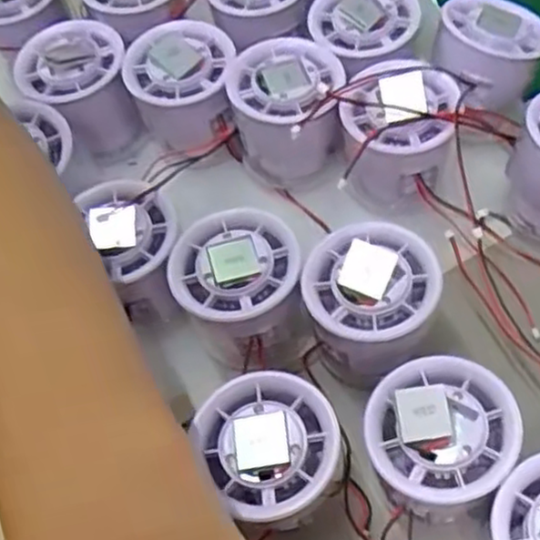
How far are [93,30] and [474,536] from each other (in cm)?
31.9

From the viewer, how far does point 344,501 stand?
0.949 feet

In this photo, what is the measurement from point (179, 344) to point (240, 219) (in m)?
0.070

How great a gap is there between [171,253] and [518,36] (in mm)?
205

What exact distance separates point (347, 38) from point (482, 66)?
70 mm

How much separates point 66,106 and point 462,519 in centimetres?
27.8

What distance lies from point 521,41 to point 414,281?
0.150 meters

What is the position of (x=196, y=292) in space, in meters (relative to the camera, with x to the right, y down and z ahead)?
(-0.031, 0.012, 0.319)

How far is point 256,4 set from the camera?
0.404 m

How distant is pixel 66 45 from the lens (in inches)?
15.69

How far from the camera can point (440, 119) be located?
1.109 feet

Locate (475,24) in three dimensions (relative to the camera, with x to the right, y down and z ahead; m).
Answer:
(0.106, -0.122, 0.370)

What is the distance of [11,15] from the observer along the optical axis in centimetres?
42.9

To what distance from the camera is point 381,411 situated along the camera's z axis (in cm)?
26.5

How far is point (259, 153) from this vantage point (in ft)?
1.262

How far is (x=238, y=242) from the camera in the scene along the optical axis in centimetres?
31.9

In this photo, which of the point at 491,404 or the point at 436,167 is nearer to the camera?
the point at 491,404

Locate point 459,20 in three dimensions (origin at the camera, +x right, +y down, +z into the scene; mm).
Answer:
(99, -125, 375)

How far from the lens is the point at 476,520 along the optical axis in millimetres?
279
